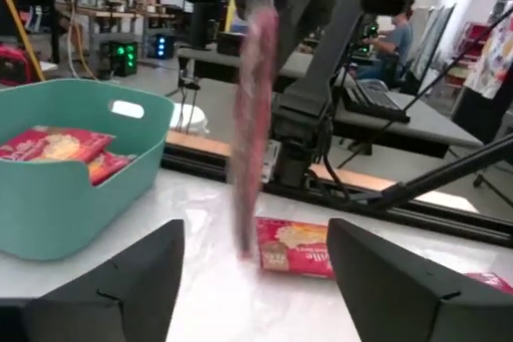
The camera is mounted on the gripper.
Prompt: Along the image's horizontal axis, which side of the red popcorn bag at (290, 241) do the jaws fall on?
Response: Left

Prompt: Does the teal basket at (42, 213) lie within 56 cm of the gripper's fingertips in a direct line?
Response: Yes

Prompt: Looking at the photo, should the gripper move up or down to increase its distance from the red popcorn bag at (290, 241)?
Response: Up

